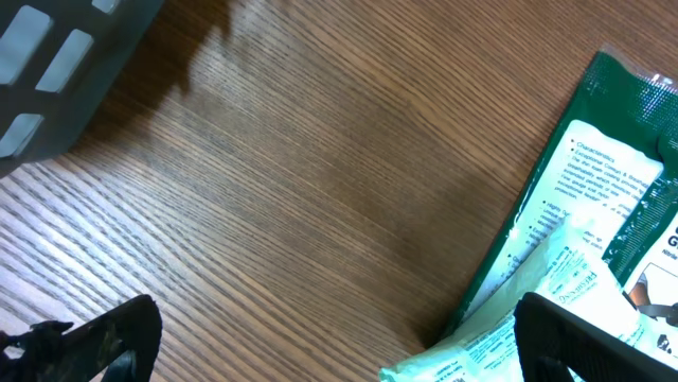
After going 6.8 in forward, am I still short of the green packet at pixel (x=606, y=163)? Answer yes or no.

no

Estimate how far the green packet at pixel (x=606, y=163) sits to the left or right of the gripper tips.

141 mm right

